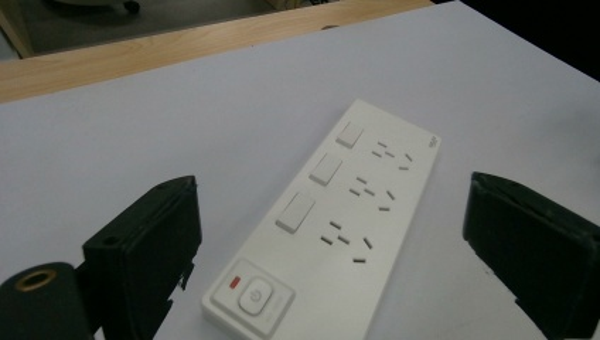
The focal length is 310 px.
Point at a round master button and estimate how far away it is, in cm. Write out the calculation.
Location: (254, 296)
Edge pixels: (246, 290), (265, 302)
Size in pixels = √((265 - 246)² + (302 - 290)²) = 22 px
True size ≈ 1.2 cm
Distance = focal length × true size / size in pixels = 310 × 1.2 / 22 = 16.9 cm
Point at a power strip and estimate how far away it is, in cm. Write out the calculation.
Location: (333, 213)
Edge pixels: (283, 194), (388, 276)
Size in pixels = √((388 - 283)² + (276 - 194)²) = 133 px
True size ≈ 8.3 cm
Distance = focal length × true size / size in pixels = 310 × 8.3 / 133 = 19.3 cm
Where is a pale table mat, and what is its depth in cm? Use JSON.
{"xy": [106, 142], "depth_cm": 24.6}
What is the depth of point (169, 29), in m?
1.44
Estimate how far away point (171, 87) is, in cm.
29.4
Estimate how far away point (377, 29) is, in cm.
41.7
